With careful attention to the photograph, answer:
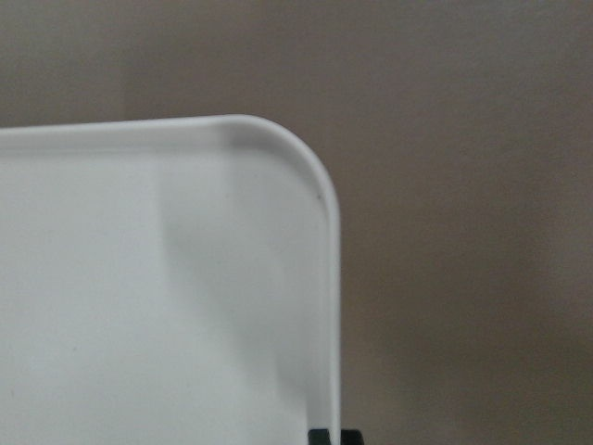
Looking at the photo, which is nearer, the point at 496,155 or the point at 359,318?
the point at 496,155

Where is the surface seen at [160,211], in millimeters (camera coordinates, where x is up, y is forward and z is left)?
(4, 182, 58)

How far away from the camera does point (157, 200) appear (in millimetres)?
182

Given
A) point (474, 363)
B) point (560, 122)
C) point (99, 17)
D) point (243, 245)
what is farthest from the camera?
point (99, 17)

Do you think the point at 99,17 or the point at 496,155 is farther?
the point at 99,17

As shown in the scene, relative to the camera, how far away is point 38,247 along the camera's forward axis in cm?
19.0

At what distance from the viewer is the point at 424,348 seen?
0.828 feet

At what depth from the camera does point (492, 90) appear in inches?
8.74

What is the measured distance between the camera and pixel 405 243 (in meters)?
0.25

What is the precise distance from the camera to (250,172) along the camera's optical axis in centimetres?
17.8

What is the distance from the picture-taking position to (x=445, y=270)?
24.3 centimetres

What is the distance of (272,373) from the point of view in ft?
0.57

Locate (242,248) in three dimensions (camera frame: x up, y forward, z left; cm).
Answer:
(-1.1, 17.6, 2.3)

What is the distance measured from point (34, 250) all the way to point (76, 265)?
2.2 cm

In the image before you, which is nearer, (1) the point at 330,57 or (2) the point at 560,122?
(2) the point at 560,122

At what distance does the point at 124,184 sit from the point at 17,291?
2.71 inches

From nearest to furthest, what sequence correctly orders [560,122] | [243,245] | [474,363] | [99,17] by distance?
[243,245] → [560,122] → [474,363] → [99,17]

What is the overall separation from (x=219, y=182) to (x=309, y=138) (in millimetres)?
95

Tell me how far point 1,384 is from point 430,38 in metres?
0.27

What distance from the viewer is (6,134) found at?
0.20m

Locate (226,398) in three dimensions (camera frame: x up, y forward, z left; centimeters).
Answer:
(-7.2, 17.3, 2.9)

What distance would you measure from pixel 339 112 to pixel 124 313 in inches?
6.21

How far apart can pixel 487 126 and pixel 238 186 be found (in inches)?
5.42
